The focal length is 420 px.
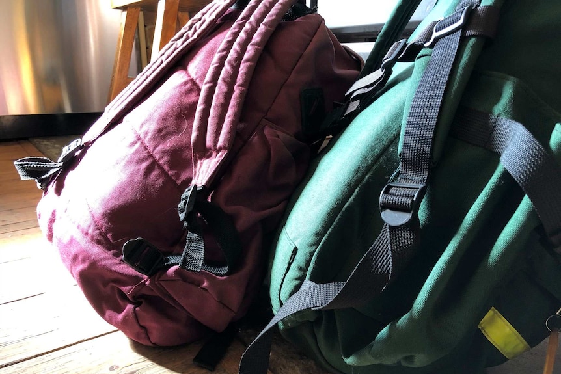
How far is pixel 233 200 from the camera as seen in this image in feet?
1.55

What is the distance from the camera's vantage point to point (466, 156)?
0.35 meters

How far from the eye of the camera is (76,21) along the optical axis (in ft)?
5.06

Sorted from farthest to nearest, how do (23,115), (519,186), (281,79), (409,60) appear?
(23,115)
(281,79)
(409,60)
(519,186)

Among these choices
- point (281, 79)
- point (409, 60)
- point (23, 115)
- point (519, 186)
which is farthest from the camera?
point (23, 115)

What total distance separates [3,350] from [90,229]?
18 centimetres

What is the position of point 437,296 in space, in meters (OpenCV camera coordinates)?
(0.13, 0.09, 0.35)

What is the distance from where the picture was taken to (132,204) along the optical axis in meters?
0.48

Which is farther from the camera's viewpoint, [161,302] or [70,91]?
[70,91]

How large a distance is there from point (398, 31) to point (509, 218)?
312mm

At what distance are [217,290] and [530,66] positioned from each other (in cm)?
36

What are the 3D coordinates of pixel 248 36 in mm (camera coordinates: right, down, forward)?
(-38, -181, 507)

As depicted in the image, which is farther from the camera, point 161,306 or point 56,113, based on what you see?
point 56,113

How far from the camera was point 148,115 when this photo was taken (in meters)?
0.52

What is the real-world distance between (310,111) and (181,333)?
12.0 inches

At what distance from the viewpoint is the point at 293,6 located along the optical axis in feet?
1.84

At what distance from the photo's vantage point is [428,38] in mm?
383

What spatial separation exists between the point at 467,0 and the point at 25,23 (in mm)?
1540

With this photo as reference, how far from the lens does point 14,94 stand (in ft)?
4.79

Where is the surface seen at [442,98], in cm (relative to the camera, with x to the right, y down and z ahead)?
(13, -7, 34)

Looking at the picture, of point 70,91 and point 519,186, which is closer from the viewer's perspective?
point 519,186

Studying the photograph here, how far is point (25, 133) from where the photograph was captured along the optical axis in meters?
1.52

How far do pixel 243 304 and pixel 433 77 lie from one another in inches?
12.9
